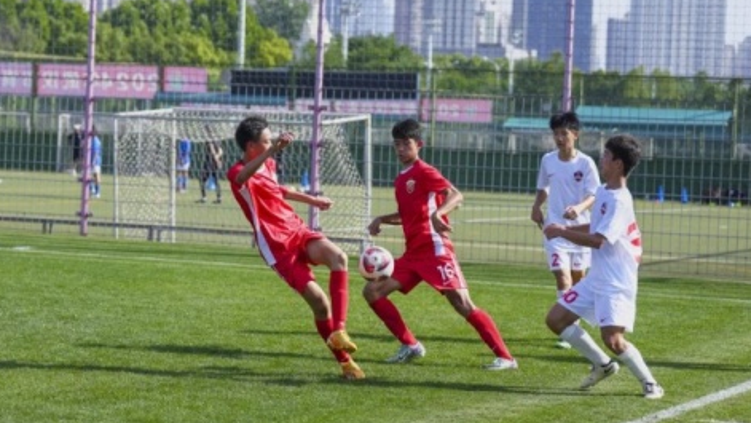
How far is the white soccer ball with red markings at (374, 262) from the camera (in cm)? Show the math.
Endpoints: (359, 262), (394, 262)
Real size ≈ 27.7 cm
Size in pixels = 394 - 359 = 35 px
Focal length ≈ 1570 px
Depth = focal length · real size / size in pixels = 1570 · 27.7 / 35 = 1242.5 cm
